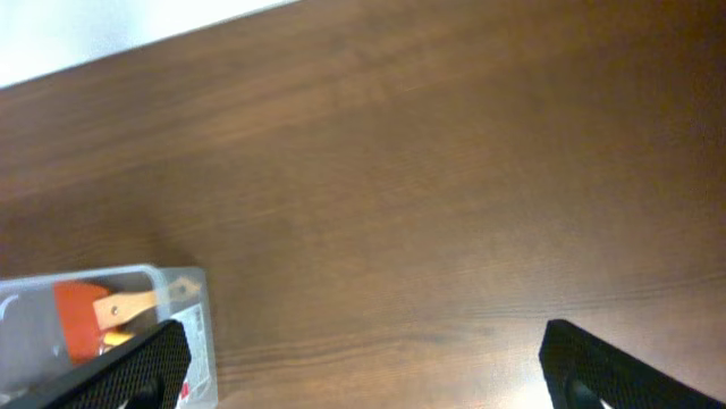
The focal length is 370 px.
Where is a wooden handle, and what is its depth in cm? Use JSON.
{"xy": [117, 307], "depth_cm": 42.1}
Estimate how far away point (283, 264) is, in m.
0.420
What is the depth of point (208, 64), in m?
0.448
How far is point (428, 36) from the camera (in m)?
0.416
